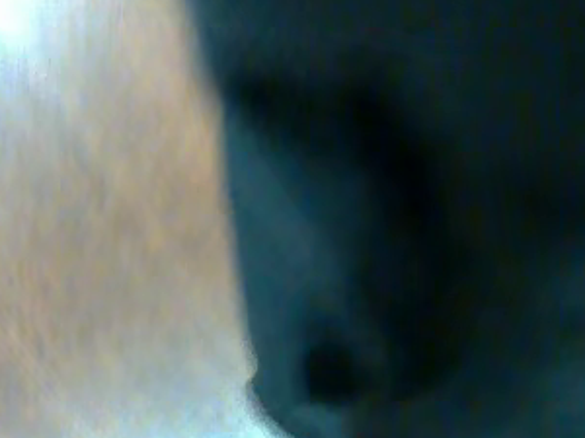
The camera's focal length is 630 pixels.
depth at the surface at (x=428, y=269) (centimeters): 15.6
further back: the surface at (x=550, y=261) or the surface at (x=38, y=261): surface at (x=38, y=261)
viewer distance to the surface at (x=51, y=12) (centimeters): 17.3
further back: the surface at (x=180, y=84) or the surface at (x=468, y=28): surface at (x=180, y=84)
